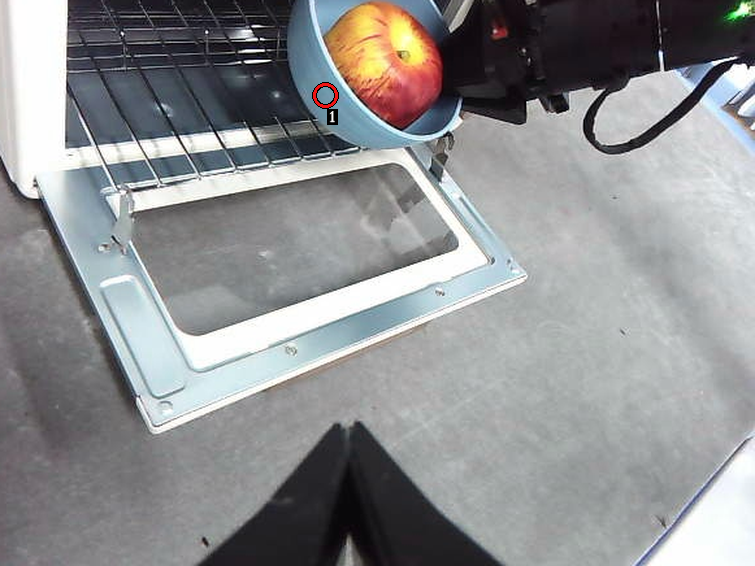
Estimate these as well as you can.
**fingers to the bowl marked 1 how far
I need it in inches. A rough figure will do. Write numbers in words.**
eleven inches

